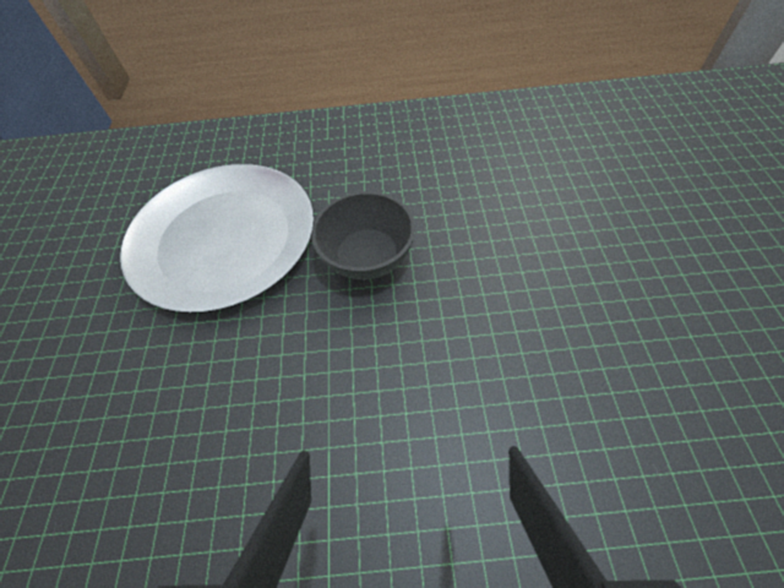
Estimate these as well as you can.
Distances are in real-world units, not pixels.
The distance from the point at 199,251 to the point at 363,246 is 6 inches.
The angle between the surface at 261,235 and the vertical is 90°.
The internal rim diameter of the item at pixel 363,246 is 3 inches.
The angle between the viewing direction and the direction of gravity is 33°.
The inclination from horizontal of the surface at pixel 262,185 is 22°.
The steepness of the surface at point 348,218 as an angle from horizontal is 62°.
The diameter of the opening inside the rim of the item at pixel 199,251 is 7 inches.
